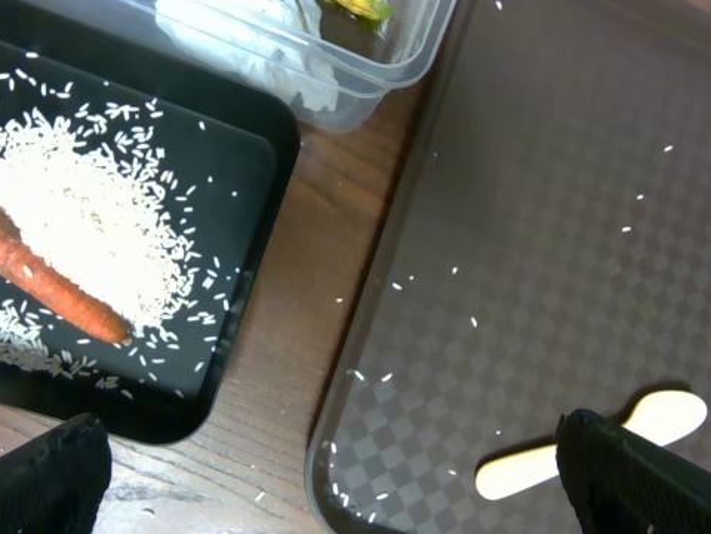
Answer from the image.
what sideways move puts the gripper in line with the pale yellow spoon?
The side-to-side move that centers the gripper on the pale yellow spoon is 22.4 cm right.
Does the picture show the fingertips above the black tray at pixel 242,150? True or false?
False.
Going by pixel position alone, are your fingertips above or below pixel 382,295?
In the picture, the fingertips are below pixel 382,295.
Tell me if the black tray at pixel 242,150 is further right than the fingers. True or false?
False.
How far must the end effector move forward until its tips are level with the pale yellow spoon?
Only counting the approach direction, the pale yellow spoon is forward of the fingertip plane by 16.8 cm.
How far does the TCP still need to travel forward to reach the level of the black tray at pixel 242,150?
The black tray at pixel 242,150 lies ahead of the gripper tips, along the gripper axis, by 21.7 cm.
